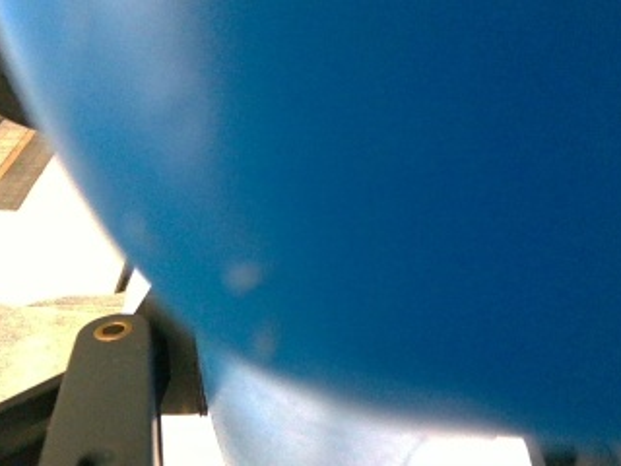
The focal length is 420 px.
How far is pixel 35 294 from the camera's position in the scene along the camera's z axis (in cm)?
96.1

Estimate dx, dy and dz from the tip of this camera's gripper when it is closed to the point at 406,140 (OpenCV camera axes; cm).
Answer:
(0.8, -1.6, -6.9)

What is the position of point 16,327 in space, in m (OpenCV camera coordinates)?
(-0.224, 0.072, 0.306)

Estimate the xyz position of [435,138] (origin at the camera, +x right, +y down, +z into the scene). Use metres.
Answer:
(0.012, -0.009, 0.043)

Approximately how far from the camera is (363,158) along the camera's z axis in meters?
0.046

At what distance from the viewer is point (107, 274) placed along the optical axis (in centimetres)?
101.2

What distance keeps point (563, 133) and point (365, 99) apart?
0.72 inches

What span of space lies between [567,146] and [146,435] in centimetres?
6.2

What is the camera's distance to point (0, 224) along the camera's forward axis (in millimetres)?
1098

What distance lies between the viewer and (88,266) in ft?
3.360

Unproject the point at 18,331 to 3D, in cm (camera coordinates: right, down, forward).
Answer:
(-22.1, 7.4, 30.3)

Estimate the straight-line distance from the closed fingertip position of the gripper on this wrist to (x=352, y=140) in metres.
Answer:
0.070

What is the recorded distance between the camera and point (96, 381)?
6.7 cm

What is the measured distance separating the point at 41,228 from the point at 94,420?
125.6cm

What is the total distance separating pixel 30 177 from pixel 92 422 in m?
1.444

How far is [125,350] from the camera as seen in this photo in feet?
0.243

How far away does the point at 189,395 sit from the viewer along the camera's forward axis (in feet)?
0.278

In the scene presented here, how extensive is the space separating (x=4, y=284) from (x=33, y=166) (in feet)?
1.516

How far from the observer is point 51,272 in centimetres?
100.5
